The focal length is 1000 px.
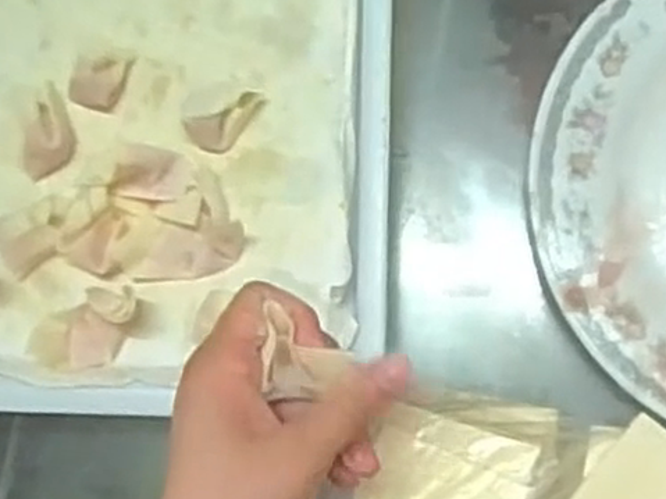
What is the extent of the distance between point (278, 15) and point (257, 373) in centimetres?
21.1

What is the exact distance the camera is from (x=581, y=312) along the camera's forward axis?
46.5 centimetres

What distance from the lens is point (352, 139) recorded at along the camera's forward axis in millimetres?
479

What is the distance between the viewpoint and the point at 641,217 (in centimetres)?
47.3

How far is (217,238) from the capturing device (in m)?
0.479

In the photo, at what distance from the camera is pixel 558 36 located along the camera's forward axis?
0.506 metres

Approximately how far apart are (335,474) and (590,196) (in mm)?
192

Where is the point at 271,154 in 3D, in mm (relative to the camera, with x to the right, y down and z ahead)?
(-30, -47, 498)

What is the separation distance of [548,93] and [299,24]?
0.422 feet

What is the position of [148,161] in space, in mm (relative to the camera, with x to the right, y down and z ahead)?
(-90, -43, 490)

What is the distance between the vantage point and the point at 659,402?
450 millimetres

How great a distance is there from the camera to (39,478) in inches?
24.35

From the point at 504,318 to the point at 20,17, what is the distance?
29.4 cm

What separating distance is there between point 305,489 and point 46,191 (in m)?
0.233

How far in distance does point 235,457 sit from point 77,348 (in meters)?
0.160

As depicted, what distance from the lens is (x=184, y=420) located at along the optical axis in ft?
1.215

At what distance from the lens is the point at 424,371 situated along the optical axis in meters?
0.481

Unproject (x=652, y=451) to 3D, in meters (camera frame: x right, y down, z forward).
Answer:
(0.138, 0.087, 0.426)
